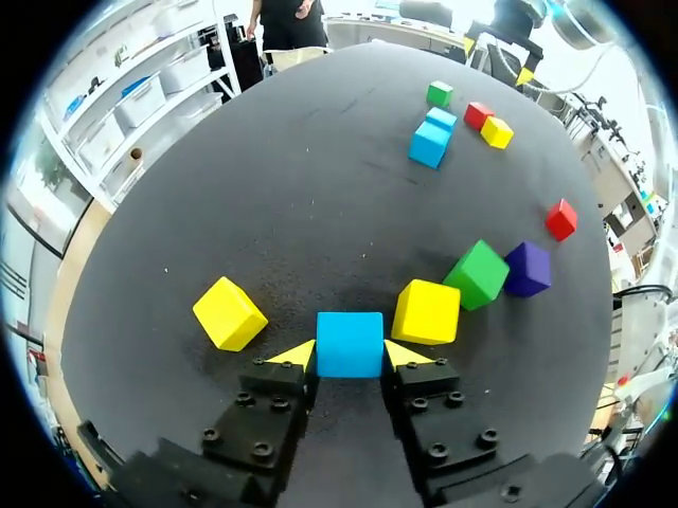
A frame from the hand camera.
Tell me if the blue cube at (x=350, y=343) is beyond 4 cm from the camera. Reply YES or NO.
YES
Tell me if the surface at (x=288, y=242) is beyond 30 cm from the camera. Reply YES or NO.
NO
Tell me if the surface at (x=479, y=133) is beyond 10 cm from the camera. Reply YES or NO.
YES
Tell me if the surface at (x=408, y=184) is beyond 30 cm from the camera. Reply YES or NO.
NO
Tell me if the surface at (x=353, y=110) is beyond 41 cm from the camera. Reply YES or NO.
NO
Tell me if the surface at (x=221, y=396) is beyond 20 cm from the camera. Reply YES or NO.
NO
